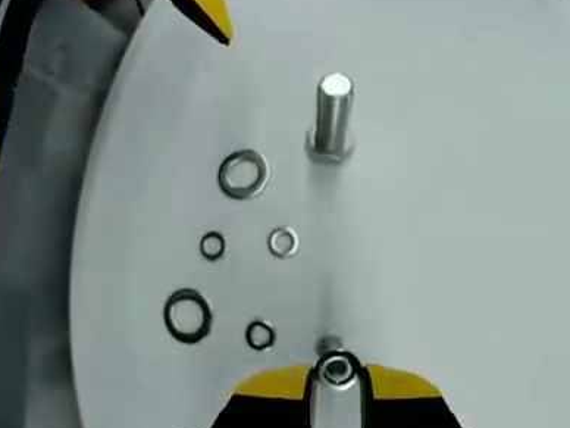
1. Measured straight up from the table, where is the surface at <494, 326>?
0.000 m
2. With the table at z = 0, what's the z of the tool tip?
0.054 m
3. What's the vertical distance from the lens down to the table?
0.190 m
